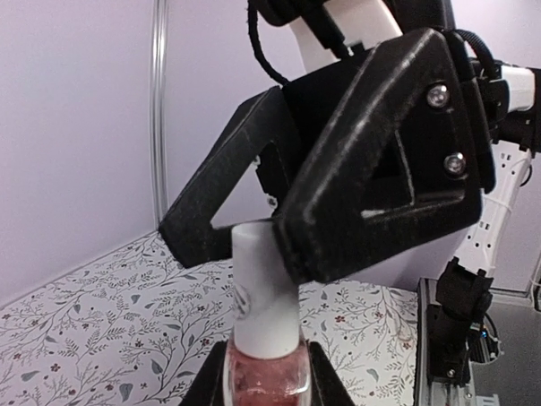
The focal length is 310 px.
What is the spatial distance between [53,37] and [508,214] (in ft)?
2.898

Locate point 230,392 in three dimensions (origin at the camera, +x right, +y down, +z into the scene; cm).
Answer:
(-1.0, 4.7, 6.6)

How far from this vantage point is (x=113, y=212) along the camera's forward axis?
717mm

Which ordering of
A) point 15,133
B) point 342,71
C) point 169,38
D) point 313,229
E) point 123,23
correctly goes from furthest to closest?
1. point 169,38
2. point 123,23
3. point 15,133
4. point 342,71
5. point 313,229

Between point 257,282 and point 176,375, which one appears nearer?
point 257,282

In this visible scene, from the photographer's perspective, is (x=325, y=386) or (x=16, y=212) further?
(x=16, y=212)

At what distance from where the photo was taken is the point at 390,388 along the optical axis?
350 mm

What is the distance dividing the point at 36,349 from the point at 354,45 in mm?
560

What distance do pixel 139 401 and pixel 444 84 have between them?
43.4 centimetres

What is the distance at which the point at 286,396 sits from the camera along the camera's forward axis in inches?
2.49

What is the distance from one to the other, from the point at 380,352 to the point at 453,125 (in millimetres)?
448

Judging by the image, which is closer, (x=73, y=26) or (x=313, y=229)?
(x=313, y=229)

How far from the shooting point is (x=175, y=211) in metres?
0.082

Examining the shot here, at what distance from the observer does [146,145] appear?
31.37 inches

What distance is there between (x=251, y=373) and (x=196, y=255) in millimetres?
37

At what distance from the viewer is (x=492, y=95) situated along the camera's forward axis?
0.177 m

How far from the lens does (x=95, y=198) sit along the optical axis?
0.659 metres

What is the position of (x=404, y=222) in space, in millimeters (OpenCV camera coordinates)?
(30, 4, 64)

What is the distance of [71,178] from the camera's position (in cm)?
58.8

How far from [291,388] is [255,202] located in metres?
0.685

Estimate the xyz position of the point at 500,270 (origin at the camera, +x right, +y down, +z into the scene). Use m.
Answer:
(0.521, 0.153, 0.547)

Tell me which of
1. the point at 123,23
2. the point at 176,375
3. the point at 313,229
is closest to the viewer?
the point at 313,229

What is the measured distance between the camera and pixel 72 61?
0.526 metres
